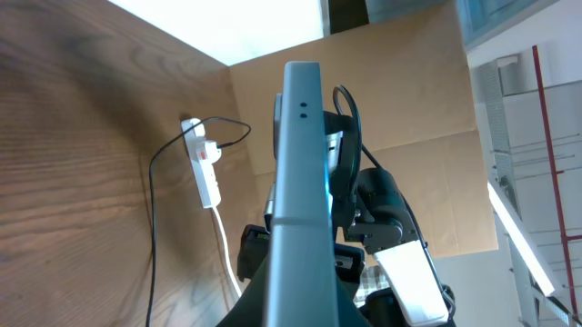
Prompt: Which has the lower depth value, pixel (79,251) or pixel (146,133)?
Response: pixel (79,251)

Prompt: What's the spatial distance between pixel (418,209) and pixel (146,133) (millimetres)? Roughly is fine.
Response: approximately 885 millimeters

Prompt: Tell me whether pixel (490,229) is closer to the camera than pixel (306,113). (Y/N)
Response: N

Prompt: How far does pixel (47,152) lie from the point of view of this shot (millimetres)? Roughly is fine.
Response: approximately 345 millimeters

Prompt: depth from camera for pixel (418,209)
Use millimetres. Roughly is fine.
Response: approximately 1028 millimeters

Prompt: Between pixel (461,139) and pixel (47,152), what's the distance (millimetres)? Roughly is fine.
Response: approximately 1048 millimeters

